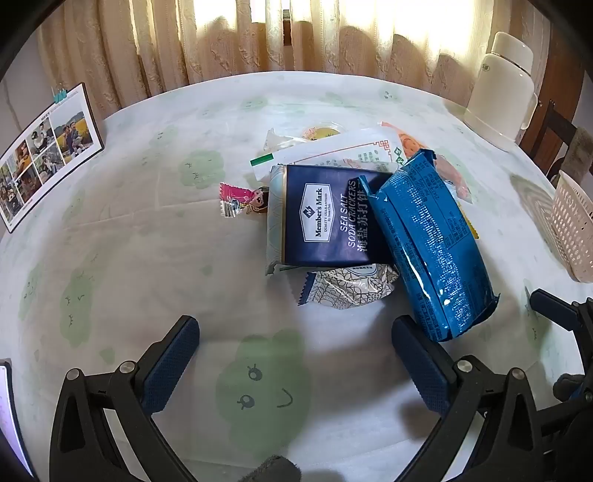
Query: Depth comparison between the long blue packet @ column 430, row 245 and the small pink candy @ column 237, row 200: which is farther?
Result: The small pink candy
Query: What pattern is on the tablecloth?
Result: The white tablecloth has pale green cloud-like shapes, some with simple faces.
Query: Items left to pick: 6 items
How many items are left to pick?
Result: 6 items
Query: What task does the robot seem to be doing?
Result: Picking up packaged snacks
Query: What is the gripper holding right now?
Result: Nothing
